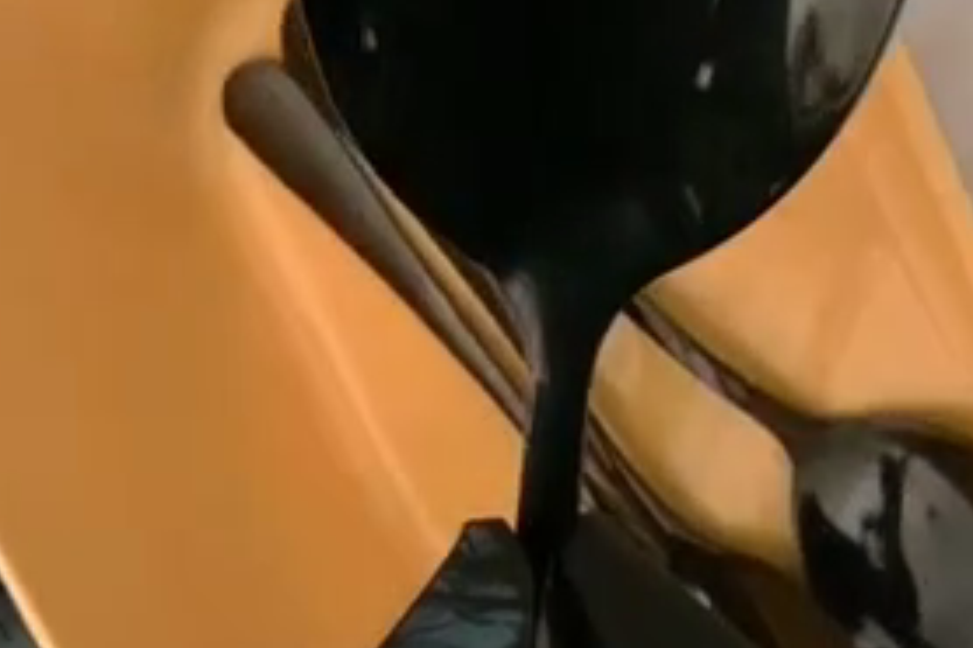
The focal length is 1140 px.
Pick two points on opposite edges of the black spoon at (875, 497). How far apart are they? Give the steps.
Actual span ≈ 3.0 cm
Opposite edges: (806, 567), (942, 431)
Apparent span = √((942 − 806)² + (567 − 431)²) = 192 px
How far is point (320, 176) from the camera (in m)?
0.210
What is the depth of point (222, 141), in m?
0.218
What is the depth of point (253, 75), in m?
0.211
